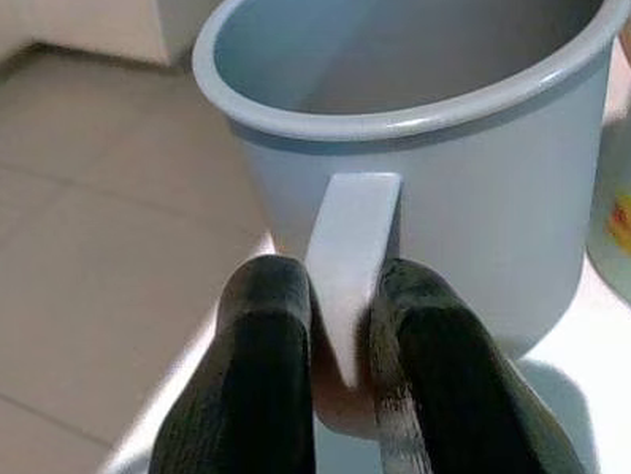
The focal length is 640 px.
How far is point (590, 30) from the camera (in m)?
0.113
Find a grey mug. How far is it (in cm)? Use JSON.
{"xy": [478, 167], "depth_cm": 11.4}
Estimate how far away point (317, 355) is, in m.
0.100
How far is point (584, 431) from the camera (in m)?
0.167
